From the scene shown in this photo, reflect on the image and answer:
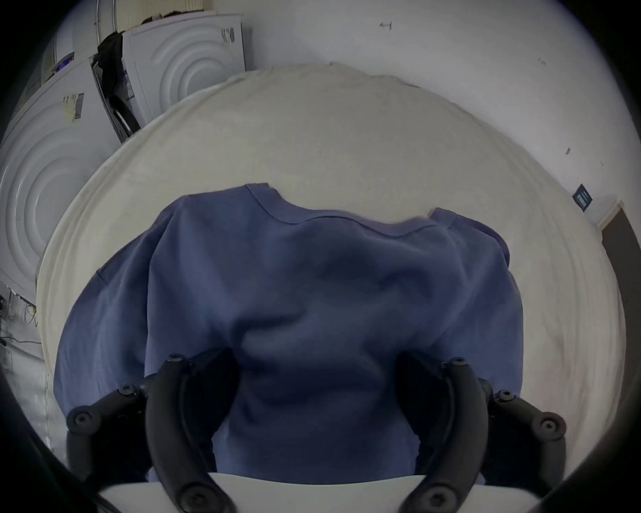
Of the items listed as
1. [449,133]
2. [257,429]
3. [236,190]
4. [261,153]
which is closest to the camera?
[257,429]

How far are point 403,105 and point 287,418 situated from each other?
1.599 feet

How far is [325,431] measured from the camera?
0.075m

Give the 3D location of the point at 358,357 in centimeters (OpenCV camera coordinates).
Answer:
(1.9, 5.1, 9.1)

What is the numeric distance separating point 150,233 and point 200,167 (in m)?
0.085

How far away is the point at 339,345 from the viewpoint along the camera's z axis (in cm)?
9.1

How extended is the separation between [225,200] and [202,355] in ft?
0.349

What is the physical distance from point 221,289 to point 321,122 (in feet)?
0.730

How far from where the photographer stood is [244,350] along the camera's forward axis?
0.093 meters

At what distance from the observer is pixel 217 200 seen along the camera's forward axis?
0.132m

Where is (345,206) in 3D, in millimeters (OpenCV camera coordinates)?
(18, -36, 140)

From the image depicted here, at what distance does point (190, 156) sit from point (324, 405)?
0.256 metres

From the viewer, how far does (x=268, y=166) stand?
159mm

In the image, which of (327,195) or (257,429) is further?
(327,195)

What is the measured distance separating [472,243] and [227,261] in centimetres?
16.9

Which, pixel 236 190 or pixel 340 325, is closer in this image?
pixel 340 325

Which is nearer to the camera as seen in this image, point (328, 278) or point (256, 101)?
point (328, 278)

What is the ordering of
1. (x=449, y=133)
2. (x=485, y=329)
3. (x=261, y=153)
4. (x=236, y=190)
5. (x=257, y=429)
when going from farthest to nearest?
(x=449, y=133) > (x=261, y=153) > (x=236, y=190) > (x=485, y=329) > (x=257, y=429)

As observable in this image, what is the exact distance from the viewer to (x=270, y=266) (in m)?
0.109

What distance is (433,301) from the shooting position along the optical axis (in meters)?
0.102

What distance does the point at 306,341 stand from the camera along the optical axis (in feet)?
0.299

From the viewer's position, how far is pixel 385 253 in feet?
0.355

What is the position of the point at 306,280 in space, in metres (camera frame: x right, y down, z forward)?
(-0.008, 0.013, 0.106)
